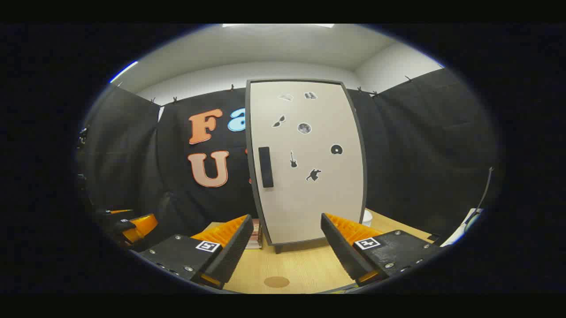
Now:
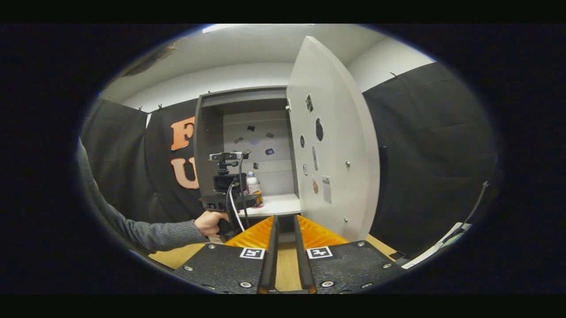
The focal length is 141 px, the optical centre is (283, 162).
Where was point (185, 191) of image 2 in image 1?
[203, 189]
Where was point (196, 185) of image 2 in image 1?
[218, 183]
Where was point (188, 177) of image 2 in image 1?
[209, 174]
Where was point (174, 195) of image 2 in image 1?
[189, 195]
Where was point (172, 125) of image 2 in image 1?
[191, 118]
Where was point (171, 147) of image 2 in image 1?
[189, 141]
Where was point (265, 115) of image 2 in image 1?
hidden
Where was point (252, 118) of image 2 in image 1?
hidden
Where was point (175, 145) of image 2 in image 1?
[194, 138]
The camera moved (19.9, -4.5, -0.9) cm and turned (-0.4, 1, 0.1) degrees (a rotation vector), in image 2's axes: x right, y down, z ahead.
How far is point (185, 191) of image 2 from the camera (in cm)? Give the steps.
In image 1: (203, 189)
Lens distortion: too large to triangulate
Estimated depth ≈ 93.4 cm
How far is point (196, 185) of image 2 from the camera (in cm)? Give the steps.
In image 1: (218, 183)
Lens distortion: too large to triangulate
Estimated depth ≈ 97.1 cm
